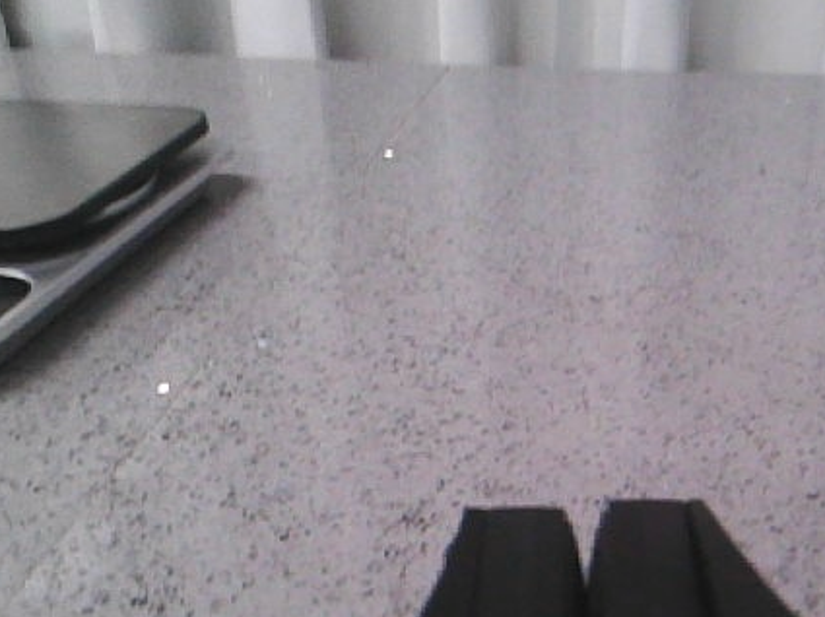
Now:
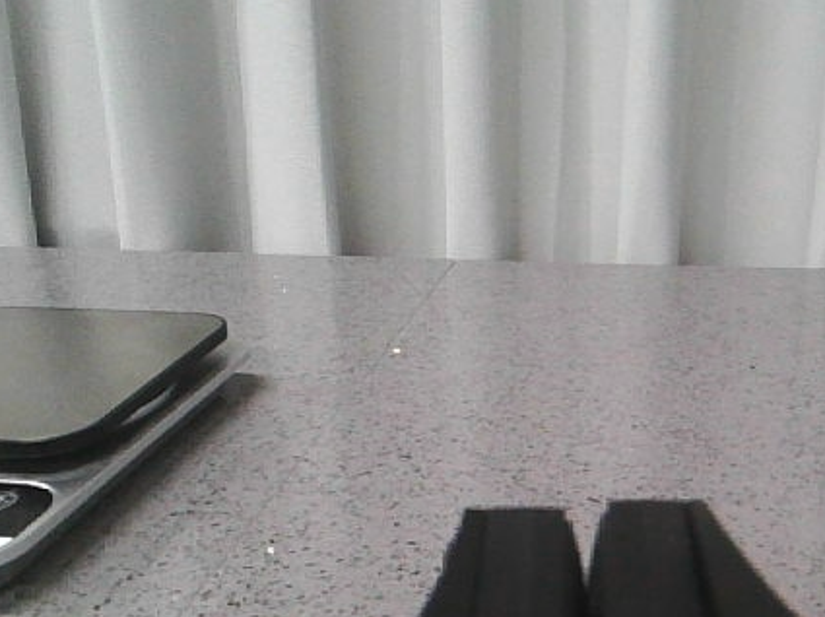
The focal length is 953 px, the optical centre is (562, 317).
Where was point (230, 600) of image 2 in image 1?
[220, 390]
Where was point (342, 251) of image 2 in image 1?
[329, 54]
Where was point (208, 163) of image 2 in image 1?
out of view
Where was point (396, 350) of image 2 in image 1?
[389, 153]
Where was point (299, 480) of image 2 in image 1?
[290, 278]
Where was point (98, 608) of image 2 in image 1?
[84, 396]
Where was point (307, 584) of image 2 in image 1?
[300, 376]
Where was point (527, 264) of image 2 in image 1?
[525, 69]
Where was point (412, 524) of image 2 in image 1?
[407, 321]
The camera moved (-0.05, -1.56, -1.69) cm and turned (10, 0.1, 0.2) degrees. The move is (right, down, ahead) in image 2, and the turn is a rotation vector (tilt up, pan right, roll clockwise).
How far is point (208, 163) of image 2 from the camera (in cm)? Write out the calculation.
Match in image 1: out of view, so can't triangulate
Depth by eye ~ 75.5 cm
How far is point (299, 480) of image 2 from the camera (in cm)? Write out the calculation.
Match in image 1: (290, 278)
Lens distortion: small
With the camera's turn undone = (290, 278) rotated by (-10, -0.1, -0.2) degrees = (286, 446)
Parallax in y = 446 - 480 = -34 px
Pixels from centre = 446 - 317 = 129 px
Depth = (focal length * move down - pixels from centre * move ahead) / parallax = (953 * (-1.56) - 129 * (-1.69)) / (-34) = (-1486.68 - (-218.01)) / (-34) = -1268.67 / (-34) = 37.3 cm
